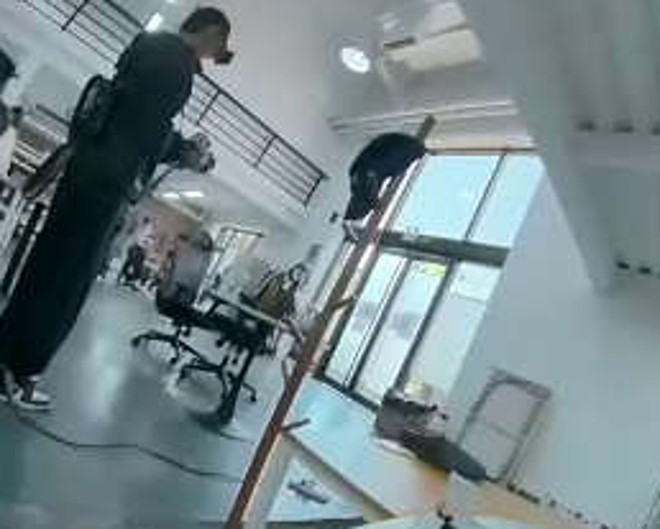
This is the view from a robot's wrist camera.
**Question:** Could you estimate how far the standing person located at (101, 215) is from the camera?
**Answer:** Around 145 cm.

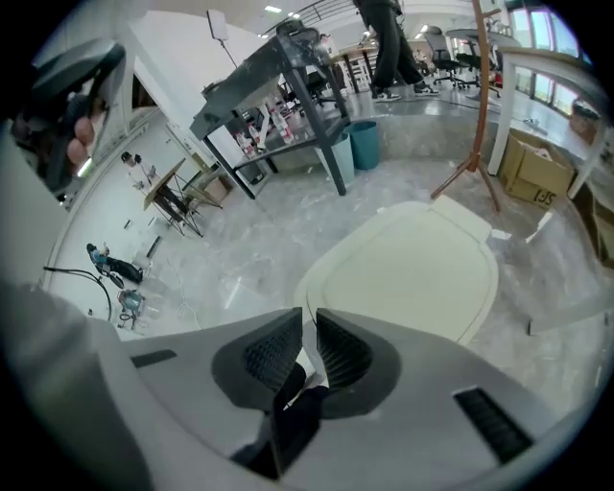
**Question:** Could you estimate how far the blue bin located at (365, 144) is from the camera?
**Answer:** Around 78 cm.

